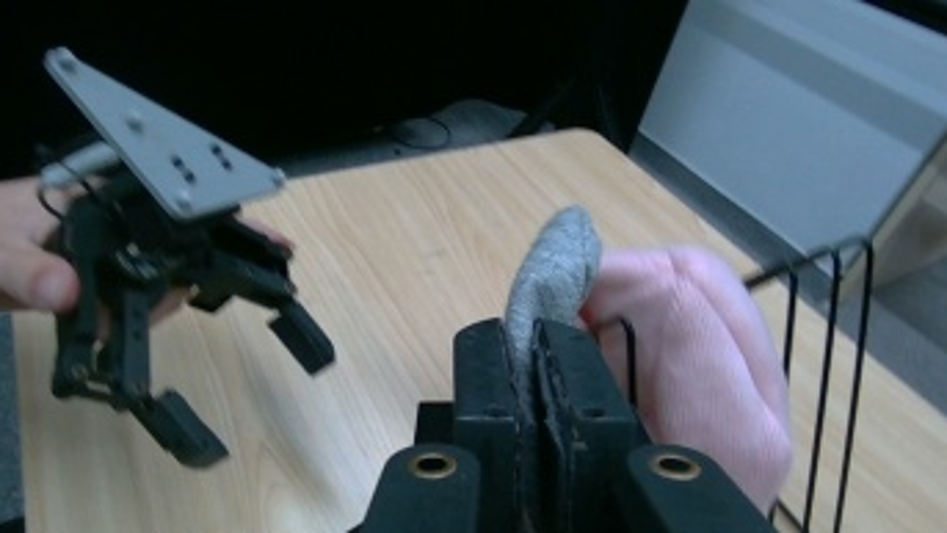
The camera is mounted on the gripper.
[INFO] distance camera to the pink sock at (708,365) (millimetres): 224
